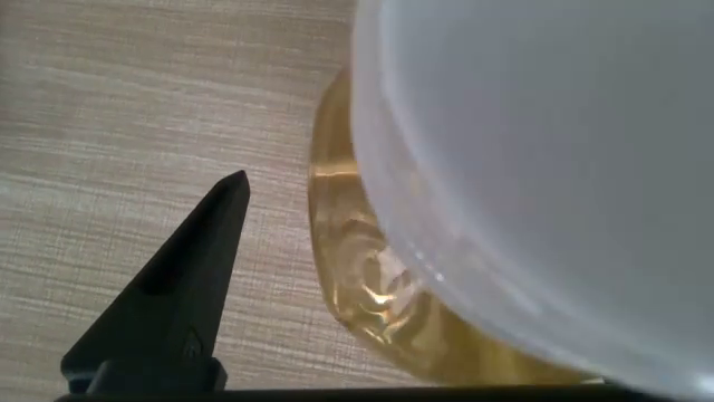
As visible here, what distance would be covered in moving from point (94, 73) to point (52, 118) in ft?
0.117

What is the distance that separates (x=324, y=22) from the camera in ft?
0.701

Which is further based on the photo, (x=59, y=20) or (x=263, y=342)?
(x=59, y=20)

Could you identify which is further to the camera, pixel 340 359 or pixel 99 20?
pixel 99 20

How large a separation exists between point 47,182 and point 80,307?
0.244 ft

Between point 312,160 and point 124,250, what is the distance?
11.0cm

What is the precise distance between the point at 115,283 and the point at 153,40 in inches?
5.66

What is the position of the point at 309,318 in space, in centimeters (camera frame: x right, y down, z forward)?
(-2.2, 5.8, 17.8)

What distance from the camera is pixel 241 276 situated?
0.603ft

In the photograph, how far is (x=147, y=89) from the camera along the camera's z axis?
0.211 m

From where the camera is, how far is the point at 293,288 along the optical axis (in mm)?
181

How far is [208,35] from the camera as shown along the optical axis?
217 mm

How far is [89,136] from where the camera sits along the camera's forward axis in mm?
207

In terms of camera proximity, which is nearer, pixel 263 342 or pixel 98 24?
pixel 263 342

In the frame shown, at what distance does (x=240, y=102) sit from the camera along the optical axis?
0.206m

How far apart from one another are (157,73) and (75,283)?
12.5 centimetres

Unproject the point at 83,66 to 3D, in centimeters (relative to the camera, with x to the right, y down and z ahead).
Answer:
(-16.5, -8.2, 21.9)

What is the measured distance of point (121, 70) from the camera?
216 mm

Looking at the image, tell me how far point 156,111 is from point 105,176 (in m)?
0.046

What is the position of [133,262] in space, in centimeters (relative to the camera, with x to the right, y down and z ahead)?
(-11.6, 3.2, 18.8)

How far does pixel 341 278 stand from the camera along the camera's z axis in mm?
171
